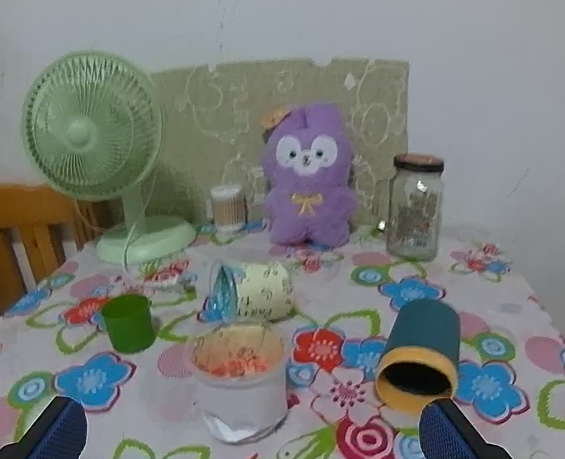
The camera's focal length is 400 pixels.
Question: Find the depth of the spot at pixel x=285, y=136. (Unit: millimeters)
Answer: The spot at pixel x=285, y=136 has a depth from the camera of 614mm.

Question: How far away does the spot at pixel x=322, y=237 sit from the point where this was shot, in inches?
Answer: The range from the camera to the spot at pixel x=322, y=237 is 23.8in.

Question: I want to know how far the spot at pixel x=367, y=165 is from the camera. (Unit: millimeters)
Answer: Seen from the camera, the spot at pixel x=367, y=165 lies at a depth of 669mm.

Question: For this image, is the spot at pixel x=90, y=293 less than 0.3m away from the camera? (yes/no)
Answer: no

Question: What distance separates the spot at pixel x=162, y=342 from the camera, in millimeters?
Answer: The range from the camera to the spot at pixel x=162, y=342 is 399mm.

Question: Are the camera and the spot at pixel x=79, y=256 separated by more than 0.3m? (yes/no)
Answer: yes

